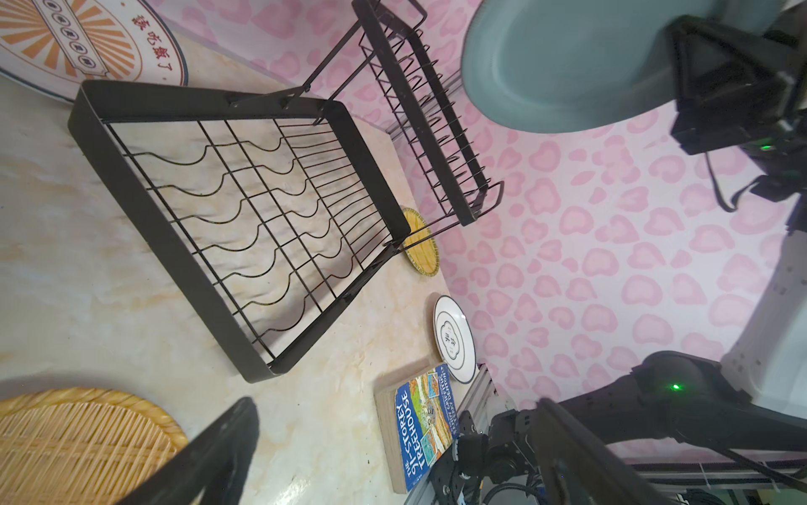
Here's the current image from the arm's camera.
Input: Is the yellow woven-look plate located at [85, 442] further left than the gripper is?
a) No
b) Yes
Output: b
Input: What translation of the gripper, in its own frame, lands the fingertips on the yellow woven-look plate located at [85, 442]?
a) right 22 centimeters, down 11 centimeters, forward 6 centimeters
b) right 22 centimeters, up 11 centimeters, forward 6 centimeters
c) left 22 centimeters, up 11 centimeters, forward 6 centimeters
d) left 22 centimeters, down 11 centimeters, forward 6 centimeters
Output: d
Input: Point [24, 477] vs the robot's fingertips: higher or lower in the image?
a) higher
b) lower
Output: b
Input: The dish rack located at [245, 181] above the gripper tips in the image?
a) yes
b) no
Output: a
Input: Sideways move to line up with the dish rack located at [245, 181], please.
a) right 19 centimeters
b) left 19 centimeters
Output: b
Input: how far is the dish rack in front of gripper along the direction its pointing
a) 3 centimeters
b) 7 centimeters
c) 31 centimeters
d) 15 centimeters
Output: c
